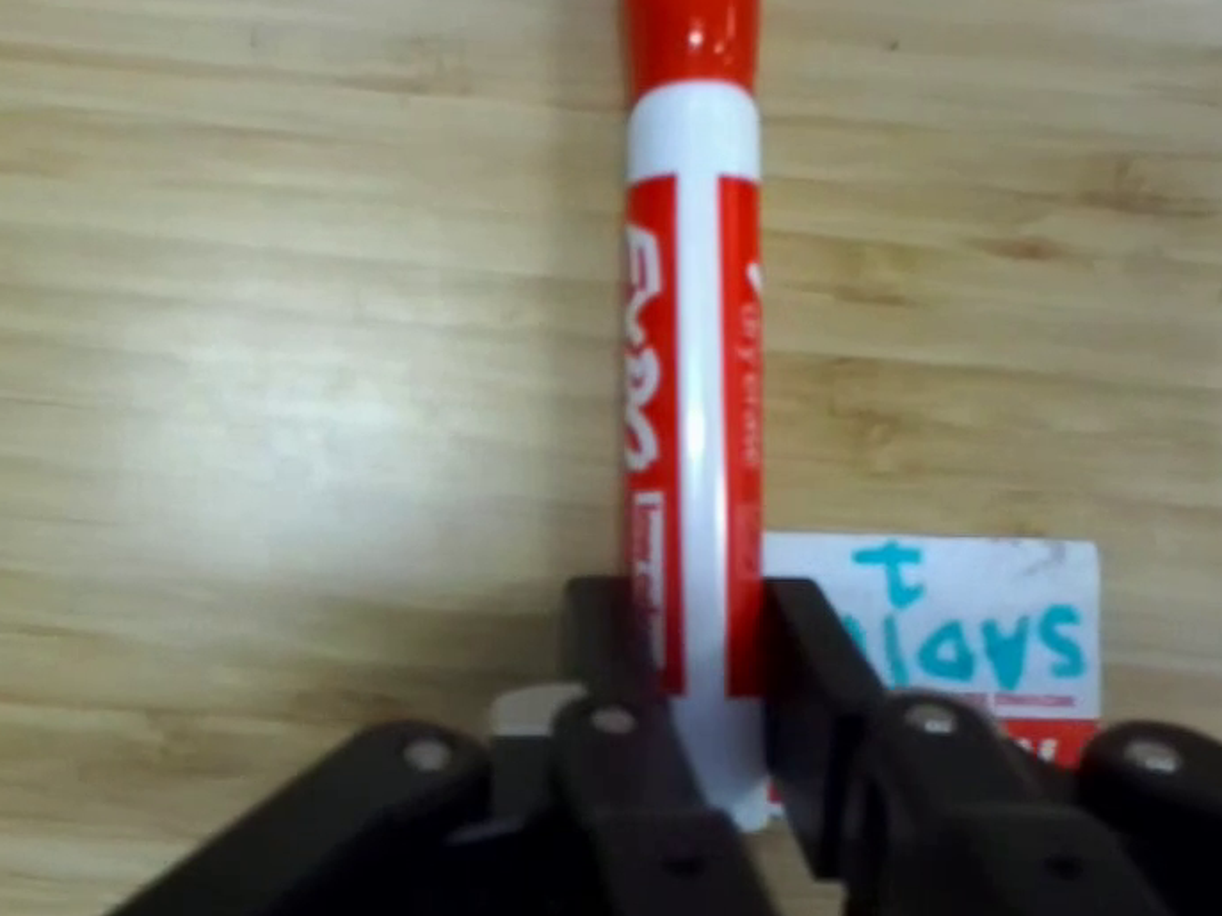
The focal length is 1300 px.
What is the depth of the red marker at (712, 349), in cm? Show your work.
Actual size ≈ 1.6 cm
Edge pixels: (627, 350), (761, 349)
Size in the image = √((761 − 627)² + (350 − 349)²) = 134 px
Distance from the camera = focal length × actual size ÷ size in the image = 1300 × 1.6 ÷ 134 = 15.5 cm
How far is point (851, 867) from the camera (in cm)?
13.7
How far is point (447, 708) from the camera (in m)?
0.173
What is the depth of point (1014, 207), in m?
0.174
